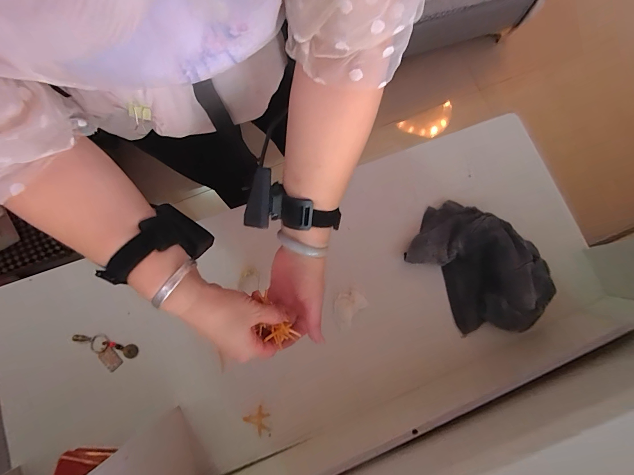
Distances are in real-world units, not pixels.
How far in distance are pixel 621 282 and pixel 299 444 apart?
1.989 ft

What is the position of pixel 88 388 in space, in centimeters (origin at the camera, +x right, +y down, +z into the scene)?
(-36.6, 24.2, 50.4)

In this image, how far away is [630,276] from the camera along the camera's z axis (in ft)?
1.67

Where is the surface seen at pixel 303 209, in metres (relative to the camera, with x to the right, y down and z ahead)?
(-0.015, -0.031, 0.338)

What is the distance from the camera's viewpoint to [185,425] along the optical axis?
49.8 centimetres

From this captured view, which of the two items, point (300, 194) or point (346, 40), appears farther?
point (300, 194)

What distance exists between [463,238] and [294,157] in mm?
321

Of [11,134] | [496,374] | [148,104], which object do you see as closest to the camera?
[11,134]

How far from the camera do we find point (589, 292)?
0.55m

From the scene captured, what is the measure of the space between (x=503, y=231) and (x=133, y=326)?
2.052 ft

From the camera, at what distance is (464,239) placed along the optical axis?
501 mm

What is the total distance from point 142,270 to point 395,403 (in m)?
0.49

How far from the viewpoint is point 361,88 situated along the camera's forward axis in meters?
0.27

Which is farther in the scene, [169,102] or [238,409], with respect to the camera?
[238,409]

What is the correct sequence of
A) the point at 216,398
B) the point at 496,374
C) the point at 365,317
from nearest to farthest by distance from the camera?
the point at 496,374 → the point at 216,398 → the point at 365,317

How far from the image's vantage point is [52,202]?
271 millimetres

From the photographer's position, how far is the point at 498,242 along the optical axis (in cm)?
49.6

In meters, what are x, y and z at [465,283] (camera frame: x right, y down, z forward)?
(0.254, 0.080, 0.539)

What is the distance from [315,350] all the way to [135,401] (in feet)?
1.02

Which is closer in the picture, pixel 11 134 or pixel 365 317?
pixel 11 134

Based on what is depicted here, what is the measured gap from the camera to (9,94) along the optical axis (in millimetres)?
232

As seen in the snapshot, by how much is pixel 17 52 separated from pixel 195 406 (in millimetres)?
515

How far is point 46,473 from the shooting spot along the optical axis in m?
0.46
